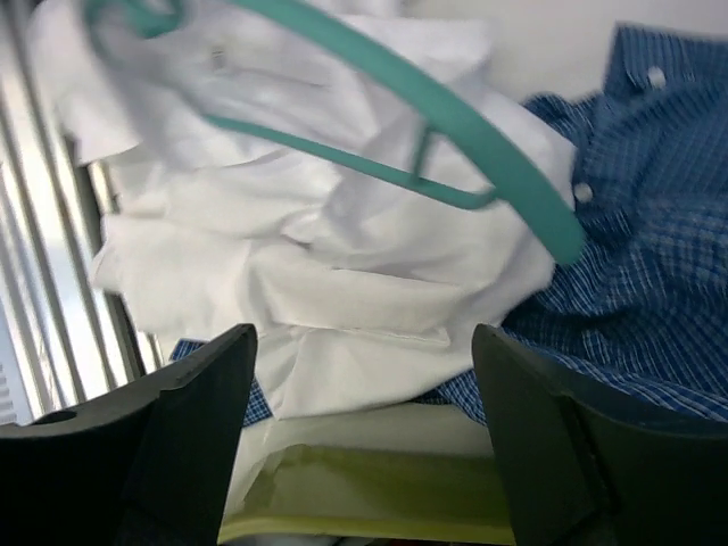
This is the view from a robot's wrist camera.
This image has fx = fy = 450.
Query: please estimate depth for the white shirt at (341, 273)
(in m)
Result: About 0.304 meters
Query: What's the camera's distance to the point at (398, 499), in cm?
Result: About 27.6 centimeters
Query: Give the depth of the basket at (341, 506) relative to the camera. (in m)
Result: About 0.258 meters
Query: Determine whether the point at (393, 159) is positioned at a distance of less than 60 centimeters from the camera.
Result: Yes
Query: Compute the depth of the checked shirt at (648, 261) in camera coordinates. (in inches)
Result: About 10.0 inches
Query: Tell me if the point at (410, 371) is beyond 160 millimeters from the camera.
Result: Yes
